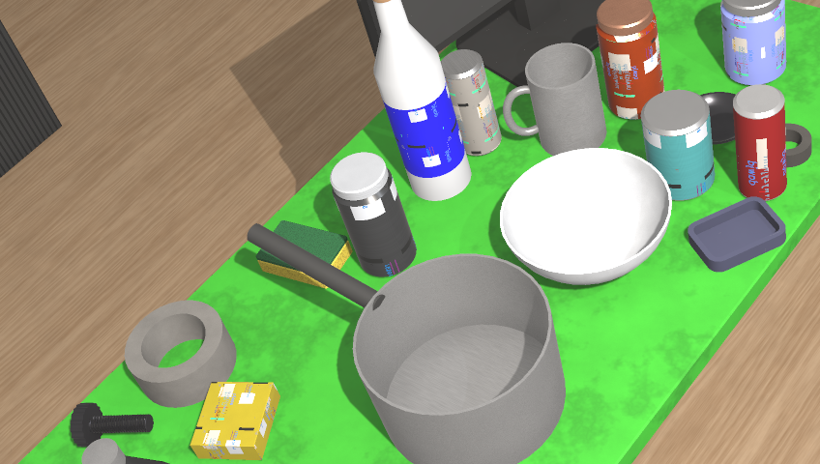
Query: Guess how far the pot at x=451, y=354 is from the lens.
a) 137 cm b) 76 cm
Result: a
Query: Straight-line distance, the tray at x=737, y=234 to the bowl at x=586, y=215?
a) 3 cm b) 17 cm c) 6 cm d) 10 cm
Result: b
Query: What's the distance from my viewpoint to the bowl at x=586, y=215?
a) 29 cm b) 146 cm c) 50 cm d) 85 cm
Result: b
